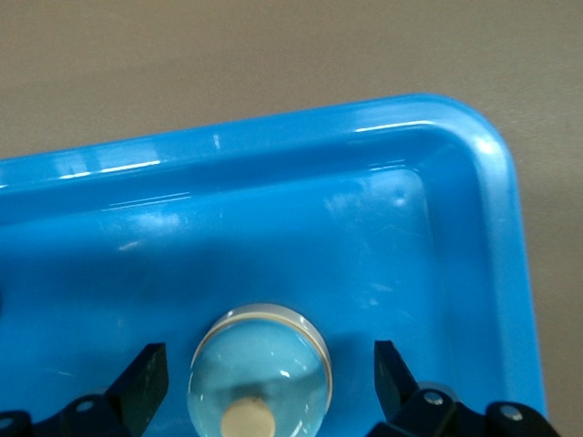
| distance from camera to the point at (234,366) | 13.9 cm |
| measured depth of the point at (129,108) | 17.1 cm |
| closer one (the point at (387,78), the point at (518,326)) | The point at (518,326) |
